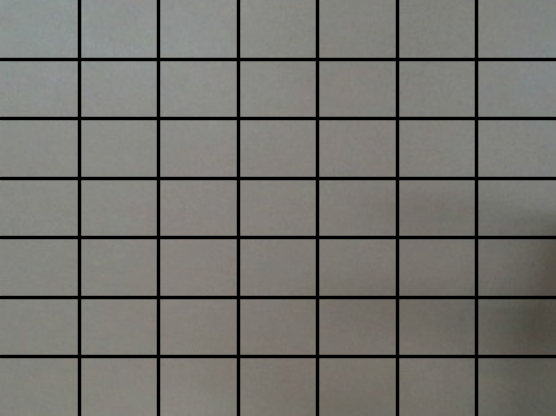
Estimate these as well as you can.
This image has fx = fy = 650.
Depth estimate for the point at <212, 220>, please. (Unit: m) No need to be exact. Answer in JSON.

{"estimate_m": 0.60}

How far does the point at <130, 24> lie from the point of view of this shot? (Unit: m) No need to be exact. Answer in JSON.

{"estimate_m": 0.57}

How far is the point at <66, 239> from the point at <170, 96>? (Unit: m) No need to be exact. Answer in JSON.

{"estimate_m": 0.16}

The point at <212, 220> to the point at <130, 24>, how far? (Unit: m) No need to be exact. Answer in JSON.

{"estimate_m": 0.19}

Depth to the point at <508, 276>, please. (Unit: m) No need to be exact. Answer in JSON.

{"estimate_m": 0.60}

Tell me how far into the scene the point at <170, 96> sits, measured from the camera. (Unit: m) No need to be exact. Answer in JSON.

{"estimate_m": 0.58}

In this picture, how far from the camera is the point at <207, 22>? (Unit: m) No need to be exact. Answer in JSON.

{"estimate_m": 0.57}

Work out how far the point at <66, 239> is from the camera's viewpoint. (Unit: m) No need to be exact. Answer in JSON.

{"estimate_m": 0.60}

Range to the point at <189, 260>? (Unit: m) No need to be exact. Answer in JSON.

{"estimate_m": 0.60}

